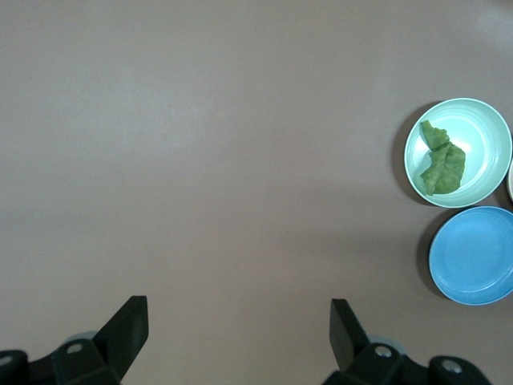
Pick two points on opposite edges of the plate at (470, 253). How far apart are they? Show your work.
Actual size ~ 19.0 cm
Opposite edges: (470, 208), (470, 304)
Apparent size = 304 - 208 = 96 px
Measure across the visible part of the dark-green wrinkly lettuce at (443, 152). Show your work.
Actual size ~ 11.8 cm
Opposite edges: (443, 129), (443, 193)
Apparent size = 193 - 129 = 64 px
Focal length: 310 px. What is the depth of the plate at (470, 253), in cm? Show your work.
Depth = focal length * actual size / apparent size = 310 * 19.0 / 96 = 61.4 cm
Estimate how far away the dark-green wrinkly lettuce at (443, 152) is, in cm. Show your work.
Depth = focal length * actual size / apparent size = 310 * 11.8 / 64 = 57.2 cm
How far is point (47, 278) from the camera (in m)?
0.602
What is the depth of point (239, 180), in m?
0.583
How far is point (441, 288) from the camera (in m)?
0.596
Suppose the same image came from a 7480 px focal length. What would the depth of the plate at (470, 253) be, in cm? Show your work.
Depth = focal length * actual size / apparent size = 7480 * 19.0 / 96 = 1480.4 cm
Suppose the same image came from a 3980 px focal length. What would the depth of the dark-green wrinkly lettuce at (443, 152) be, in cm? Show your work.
Depth = focal length * actual size / apparent size = 3980 * 11.8 / 64 = 733.8 cm
